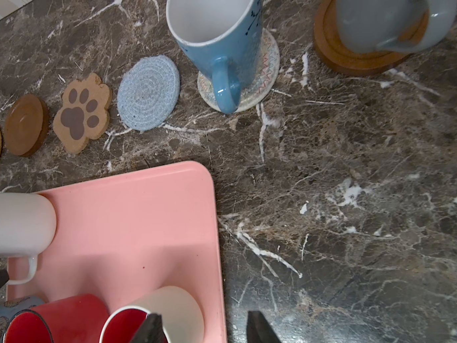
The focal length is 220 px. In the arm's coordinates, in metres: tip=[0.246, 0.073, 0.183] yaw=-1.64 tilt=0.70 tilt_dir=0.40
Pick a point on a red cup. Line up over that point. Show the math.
Red cup: at (53, 333)
Going straight down, the gripper lands at: (257, 264)
Error right in the picture ≈ -0.207 m
Error up in the picture ≈ -0.064 m
Picture right, in the arm's axes = (cos(yaw), sin(yaw)) = (cos(-1.64), sin(-1.64)) = (-0.069, -0.998)
Picture up, in the arm's axes = (-sin(yaw), cos(yaw)) = (0.998, -0.069)
Move = error right × picture right + error up × picture up = -0.207 × (-0.069, -0.998) + (-0.064) × (0.998, -0.069) = (-0.050, 0.211) m
Goal = tip + move = (0.246, 0.073) + (-0.050, 0.211) = (0.196, 0.284) m
Distance to move = √((-0.050)² + 0.211²) = 0.217 m
Lined up before the move (within 0.02 m)? 0.217 ≥ 0.02, so no
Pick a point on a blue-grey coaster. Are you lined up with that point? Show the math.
Blue-grey coaster: at (149, 87)
Going straight down, the gripper lands at: (257, 264)
Error right in the picture ≈ -0.145 m
Error up in the picture ≈ 0.232 m
Picture right, in the arm's axes = (cos(yaw), sin(yaw)) = (cos(-1.64), sin(-1.64)) = (-0.069, -0.998)
Picture up, in the arm's axes = (-sin(yaw), cos(yaw)) = (0.998, -0.069)
Move = error right × picture right + error up × picture up = -0.145 × (-0.069, -0.998) + 0.232 × (0.998, -0.069) = (0.242, 0.129) m
Goal = tip + move = (0.246, 0.073) + (0.242, 0.129) = (0.488, 0.202) m
Distance to move = √(0.242² + 0.129²) = 0.274 m
Lined up (within 0.02 m)? 0.274 ≥ 0.02, so no
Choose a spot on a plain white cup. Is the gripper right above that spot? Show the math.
Plain white cup: at (7, 223)
Going straight down, the gripper lands at: (257, 264)
Error right in the picture ≈ -0.318 m
Error up in the picture ≈ 0.049 m
Picture right, in the arm's axes = (cos(yaw), sin(yaw)) = (cos(-1.64), sin(-1.64)) = (-0.069, -0.998)
Picture up, in the arm's axes = (-sin(yaw), cos(yaw)) = (0.998, -0.069)
Move = error right × picture right + error up × picture up = -0.318 × (-0.069, -0.998) + 0.049 × (0.998, -0.069) = (0.071, 0.314) m
Goal = tip + move = (0.246, 0.073) + (0.071, 0.314) = (0.317, 0.387) m
Distance to move = √(0.071² + 0.314²) = 0.322 m
Lined up (within 0.02 m)? 0.322 ≥ 0.02, so no
